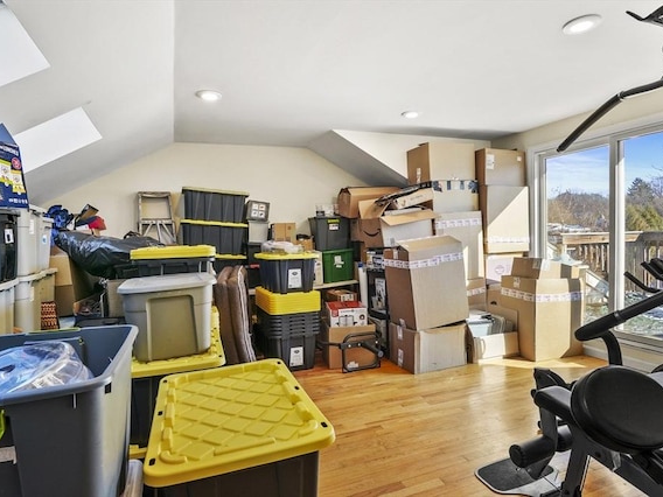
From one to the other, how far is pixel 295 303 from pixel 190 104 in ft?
5.90

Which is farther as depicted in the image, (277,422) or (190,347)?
(190,347)

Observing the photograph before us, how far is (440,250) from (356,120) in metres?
1.39

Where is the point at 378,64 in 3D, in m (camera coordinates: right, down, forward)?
(0.28, -1.11, 2.26)

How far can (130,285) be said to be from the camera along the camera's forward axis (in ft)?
4.82

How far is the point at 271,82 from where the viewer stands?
246cm

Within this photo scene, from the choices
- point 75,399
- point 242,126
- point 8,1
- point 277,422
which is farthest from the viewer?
point 242,126

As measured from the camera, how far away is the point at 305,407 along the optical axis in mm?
910

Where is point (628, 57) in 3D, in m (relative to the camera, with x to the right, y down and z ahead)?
(1.83, -1.18, 2.34)

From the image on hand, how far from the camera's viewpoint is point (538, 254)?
162 inches

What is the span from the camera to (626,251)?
329 cm

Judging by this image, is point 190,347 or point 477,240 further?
point 477,240

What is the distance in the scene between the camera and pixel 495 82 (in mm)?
2642

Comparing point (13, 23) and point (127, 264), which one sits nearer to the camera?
point (13, 23)

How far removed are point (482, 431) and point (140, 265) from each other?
214cm

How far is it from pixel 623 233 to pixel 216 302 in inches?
138

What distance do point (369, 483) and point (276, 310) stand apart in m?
1.63

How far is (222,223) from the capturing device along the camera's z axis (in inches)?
147

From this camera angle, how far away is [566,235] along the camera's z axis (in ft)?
12.7

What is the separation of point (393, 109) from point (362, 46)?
3.78 ft

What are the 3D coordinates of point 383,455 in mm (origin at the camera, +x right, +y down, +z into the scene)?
(276, 1107, 1999)

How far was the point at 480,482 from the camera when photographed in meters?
1.78

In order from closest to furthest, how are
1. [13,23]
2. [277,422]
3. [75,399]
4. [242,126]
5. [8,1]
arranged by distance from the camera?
[75,399]
[277,422]
[8,1]
[13,23]
[242,126]
